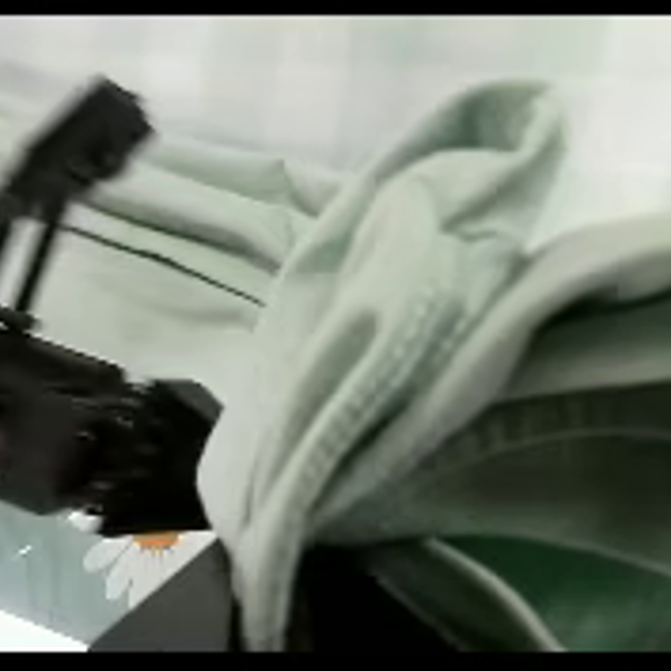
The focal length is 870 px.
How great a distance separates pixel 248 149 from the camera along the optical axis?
458mm

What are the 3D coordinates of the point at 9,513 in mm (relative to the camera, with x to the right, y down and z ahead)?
(-208, 114, 535)

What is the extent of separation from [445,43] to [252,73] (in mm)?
101

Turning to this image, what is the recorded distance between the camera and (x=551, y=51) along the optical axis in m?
0.401

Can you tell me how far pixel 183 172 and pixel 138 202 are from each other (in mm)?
31

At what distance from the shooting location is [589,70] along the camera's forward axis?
396mm

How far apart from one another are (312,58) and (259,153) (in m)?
0.053

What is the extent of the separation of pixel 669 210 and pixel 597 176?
3.3 centimetres

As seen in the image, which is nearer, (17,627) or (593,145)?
(593,145)

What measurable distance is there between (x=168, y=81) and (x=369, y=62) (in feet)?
0.375

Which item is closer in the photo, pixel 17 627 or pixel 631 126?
pixel 631 126

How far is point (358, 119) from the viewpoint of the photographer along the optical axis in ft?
1.432

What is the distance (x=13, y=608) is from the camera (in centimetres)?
53.7

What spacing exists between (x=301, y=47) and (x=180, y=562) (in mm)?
288

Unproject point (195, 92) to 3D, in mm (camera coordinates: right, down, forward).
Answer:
(-75, -130, 467)

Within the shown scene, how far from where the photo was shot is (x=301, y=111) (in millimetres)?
447

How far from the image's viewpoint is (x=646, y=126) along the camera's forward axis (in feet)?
1.279

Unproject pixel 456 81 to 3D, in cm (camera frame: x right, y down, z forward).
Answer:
(5.6, -11.8, 41.7)

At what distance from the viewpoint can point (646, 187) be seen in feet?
1.284

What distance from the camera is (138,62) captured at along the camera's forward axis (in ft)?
1.575

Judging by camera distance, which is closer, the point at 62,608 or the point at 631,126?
the point at 631,126
